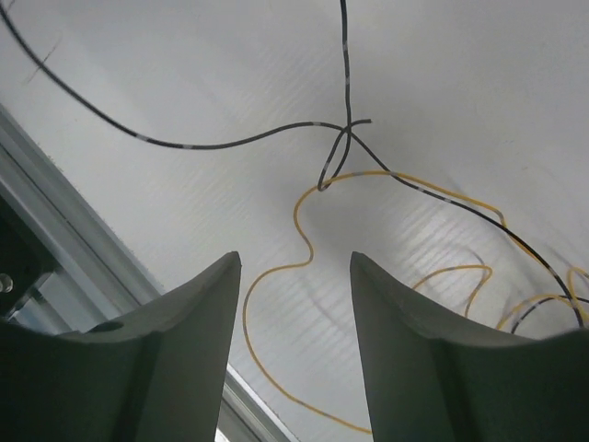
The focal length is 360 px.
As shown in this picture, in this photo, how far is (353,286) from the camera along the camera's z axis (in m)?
0.146

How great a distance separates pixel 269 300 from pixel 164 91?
14.4 centimetres

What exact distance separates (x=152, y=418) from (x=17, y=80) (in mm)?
266

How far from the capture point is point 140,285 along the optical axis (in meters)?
0.239

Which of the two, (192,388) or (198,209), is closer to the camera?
(192,388)

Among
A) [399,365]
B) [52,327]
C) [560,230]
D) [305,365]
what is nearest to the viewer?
[399,365]

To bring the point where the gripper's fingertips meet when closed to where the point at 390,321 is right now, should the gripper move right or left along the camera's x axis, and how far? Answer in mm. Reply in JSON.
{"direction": "right", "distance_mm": 25}

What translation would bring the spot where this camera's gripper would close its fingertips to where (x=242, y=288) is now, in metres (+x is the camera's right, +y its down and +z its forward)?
(-0.032, 0.023, 0.076)

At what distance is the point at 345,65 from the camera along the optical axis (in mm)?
197

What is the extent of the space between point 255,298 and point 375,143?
0.119 metres

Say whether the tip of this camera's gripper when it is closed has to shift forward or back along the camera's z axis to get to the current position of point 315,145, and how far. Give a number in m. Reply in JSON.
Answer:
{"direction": "forward", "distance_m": 0.056}

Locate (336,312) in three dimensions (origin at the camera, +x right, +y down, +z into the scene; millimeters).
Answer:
(25, 54, 216)

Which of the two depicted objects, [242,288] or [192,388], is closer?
[192,388]

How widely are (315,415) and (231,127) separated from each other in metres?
0.189

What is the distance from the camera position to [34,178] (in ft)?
0.797

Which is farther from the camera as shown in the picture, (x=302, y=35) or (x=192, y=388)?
(x=302, y=35)

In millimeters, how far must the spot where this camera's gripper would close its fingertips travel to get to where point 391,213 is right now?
81

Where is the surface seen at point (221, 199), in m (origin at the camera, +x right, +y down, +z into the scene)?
(-0.046, -0.015, 0.220)

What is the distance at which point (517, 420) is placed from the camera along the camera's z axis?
0.143 feet

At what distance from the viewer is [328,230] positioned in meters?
0.211

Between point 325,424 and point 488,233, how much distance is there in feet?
0.509

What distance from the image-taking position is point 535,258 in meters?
0.193

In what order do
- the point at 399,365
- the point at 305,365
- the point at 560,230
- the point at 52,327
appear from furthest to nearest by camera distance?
the point at 52,327 → the point at 305,365 → the point at 560,230 → the point at 399,365

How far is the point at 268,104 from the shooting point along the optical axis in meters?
0.207

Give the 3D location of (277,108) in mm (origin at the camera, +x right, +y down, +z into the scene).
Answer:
(-11, -67, 206)

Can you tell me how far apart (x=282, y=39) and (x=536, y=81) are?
0.446 feet

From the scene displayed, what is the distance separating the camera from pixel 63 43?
8.84 inches
